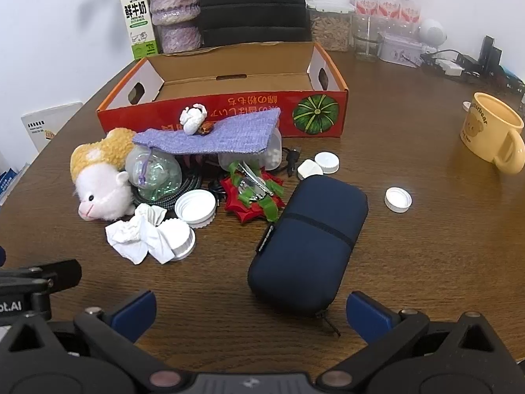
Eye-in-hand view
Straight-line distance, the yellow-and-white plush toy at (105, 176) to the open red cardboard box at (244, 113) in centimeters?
approximately 17.0 cm
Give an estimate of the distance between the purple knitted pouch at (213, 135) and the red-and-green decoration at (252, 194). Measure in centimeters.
approximately 7.3 cm
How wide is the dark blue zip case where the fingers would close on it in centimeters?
approximately 7.4 cm
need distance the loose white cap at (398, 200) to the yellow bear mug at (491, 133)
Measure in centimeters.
approximately 21.8 cm
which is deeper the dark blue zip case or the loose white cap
the loose white cap
